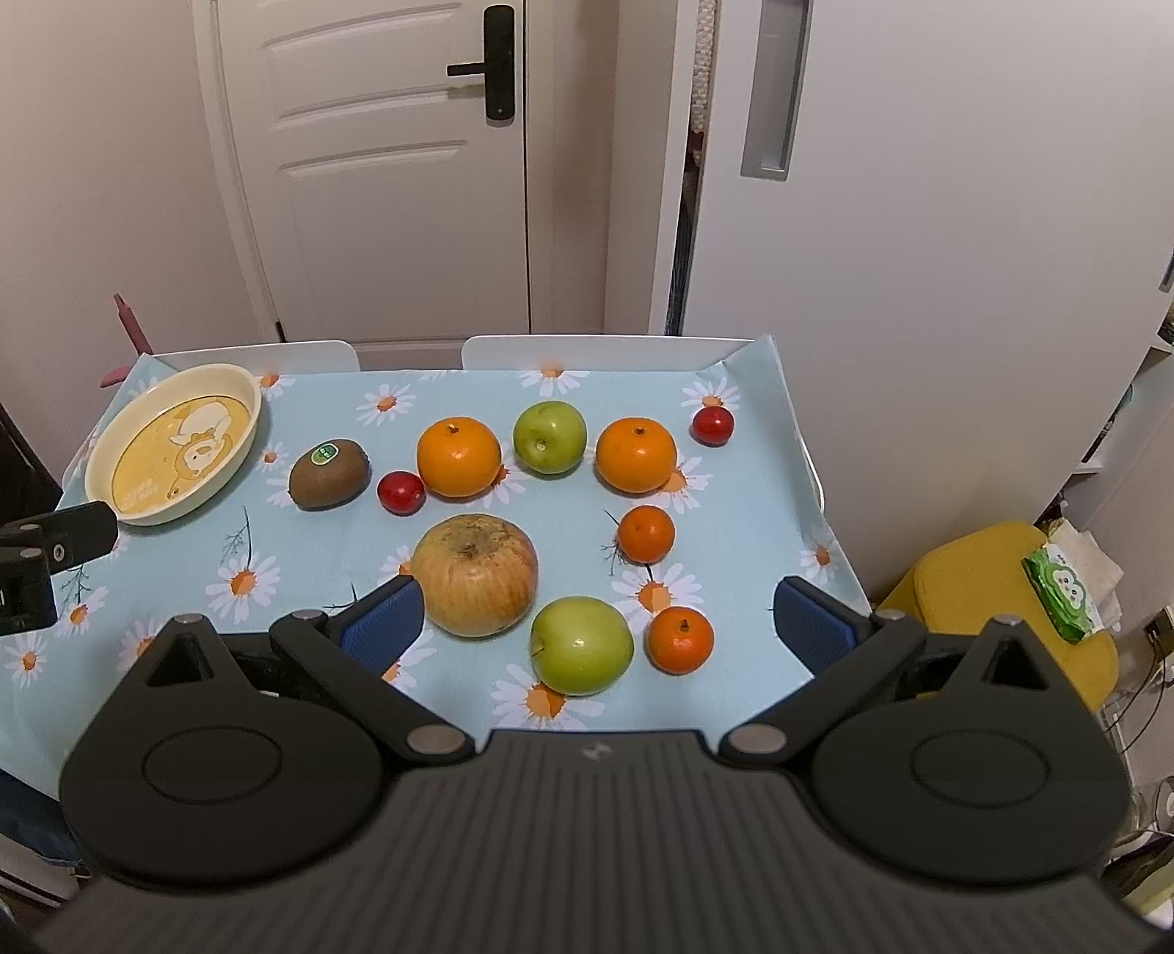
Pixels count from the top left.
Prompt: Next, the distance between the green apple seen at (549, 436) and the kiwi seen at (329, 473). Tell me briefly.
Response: About 163 mm, straight-line.

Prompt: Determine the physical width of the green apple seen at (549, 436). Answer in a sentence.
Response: That'd be about 56 mm.

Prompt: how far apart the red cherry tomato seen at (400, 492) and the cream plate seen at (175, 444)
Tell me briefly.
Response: roughly 270 mm

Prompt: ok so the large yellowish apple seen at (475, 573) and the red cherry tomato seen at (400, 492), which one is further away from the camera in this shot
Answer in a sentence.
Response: The red cherry tomato is the farther one.

